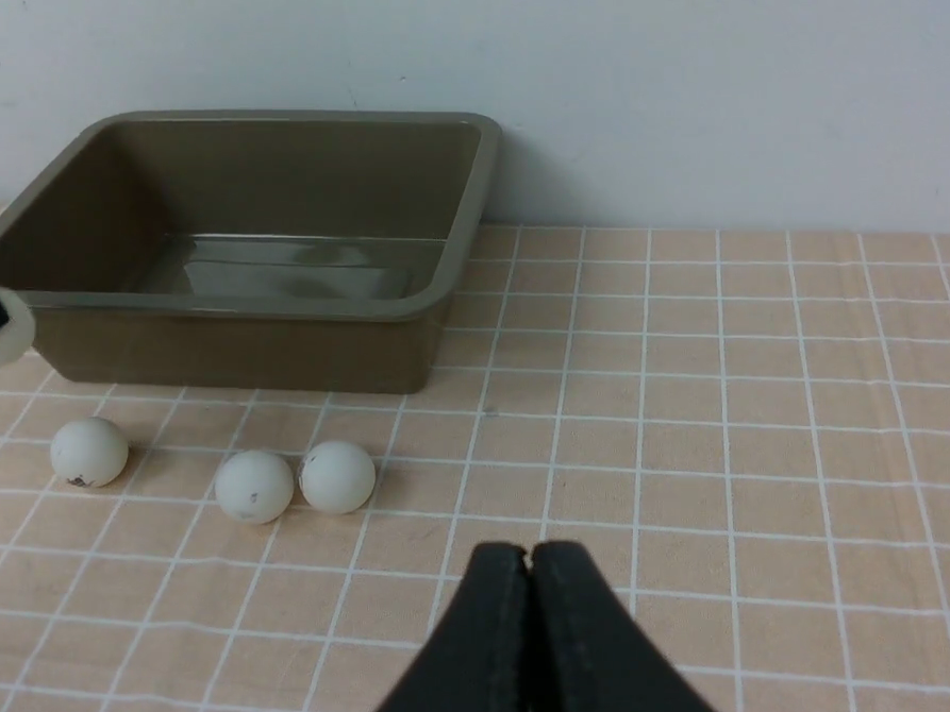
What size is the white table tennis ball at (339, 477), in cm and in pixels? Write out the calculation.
Physical size ≈ 3.9 cm
Endpoints: (300, 477), (375, 477)
Size in the image = 375 − 300 = 75 px
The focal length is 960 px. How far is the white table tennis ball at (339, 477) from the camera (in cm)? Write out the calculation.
Depth = focal length × physical size / size in the image = 960 × 3.9 / 75 = 49.9 cm
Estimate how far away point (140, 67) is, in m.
0.700
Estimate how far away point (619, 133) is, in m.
0.664
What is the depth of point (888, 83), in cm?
60.6
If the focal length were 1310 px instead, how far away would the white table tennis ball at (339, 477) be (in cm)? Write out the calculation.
Depth = focal length × physical size / size in the image = 1310 × 3.9 / 75 = 68.1 cm
